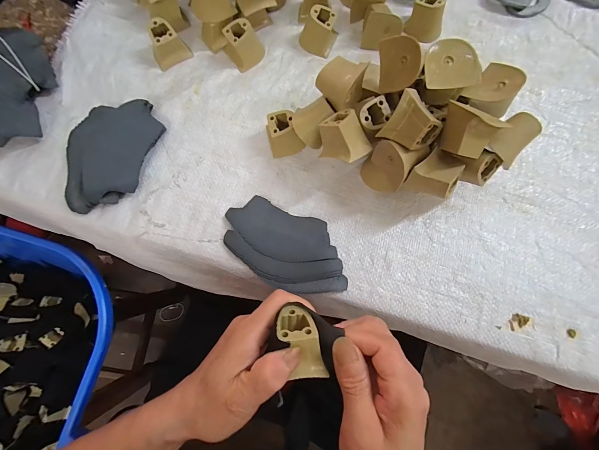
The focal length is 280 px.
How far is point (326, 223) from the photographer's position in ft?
1.010

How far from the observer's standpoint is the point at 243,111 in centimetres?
34.1

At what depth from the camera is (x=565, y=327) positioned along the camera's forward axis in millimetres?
282

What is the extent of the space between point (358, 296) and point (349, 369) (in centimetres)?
11.7

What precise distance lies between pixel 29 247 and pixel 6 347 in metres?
0.212

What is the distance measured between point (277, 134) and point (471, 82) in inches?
7.28

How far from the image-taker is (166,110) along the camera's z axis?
34.1cm

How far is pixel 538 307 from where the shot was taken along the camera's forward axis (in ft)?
0.944

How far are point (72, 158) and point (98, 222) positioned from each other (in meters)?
0.078

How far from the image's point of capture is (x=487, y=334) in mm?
283

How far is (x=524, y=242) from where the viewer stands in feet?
0.998

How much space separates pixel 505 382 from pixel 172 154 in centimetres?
99.4

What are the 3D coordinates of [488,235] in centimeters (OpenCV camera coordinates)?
(20.6, 1.2, 30.6)

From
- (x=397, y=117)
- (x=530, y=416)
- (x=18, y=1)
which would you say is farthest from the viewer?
(x=530, y=416)

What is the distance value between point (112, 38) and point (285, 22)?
0.222 meters

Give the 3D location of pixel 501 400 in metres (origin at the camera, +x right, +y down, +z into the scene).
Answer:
(0.661, 0.573, 0.917)

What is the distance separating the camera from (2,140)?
0.301 metres

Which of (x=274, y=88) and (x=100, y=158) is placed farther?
(x=274, y=88)

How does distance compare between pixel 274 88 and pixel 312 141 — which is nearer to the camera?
pixel 312 141

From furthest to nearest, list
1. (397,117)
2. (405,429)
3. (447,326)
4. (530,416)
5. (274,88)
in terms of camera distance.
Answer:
(530,416)
(274,88)
(447,326)
(397,117)
(405,429)

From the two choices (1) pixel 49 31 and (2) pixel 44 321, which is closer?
(1) pixel 49 31

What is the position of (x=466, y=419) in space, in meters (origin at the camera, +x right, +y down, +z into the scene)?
(0.544, 0.633, 0.914)

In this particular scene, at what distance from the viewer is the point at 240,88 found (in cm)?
34.8
